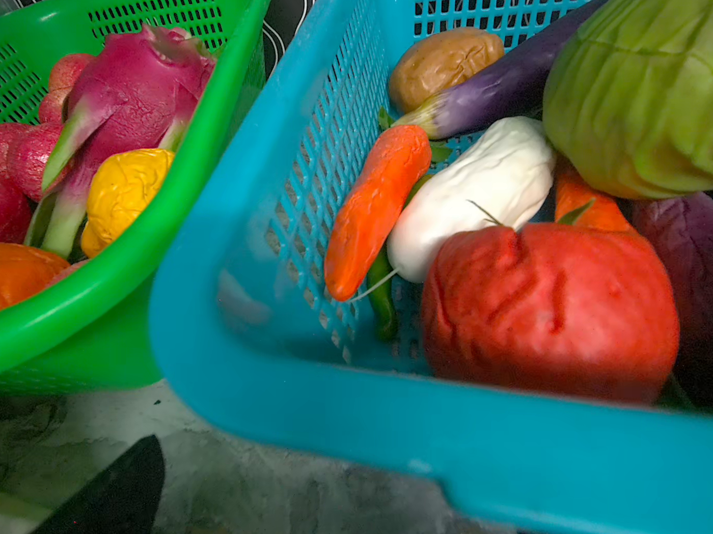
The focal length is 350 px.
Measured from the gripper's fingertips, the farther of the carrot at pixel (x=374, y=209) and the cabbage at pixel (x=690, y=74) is the cabbage.
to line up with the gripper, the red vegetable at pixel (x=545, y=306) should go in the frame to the left.
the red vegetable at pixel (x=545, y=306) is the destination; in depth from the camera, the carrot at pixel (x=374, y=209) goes closer
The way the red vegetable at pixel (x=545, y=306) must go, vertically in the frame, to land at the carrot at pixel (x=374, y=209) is up.
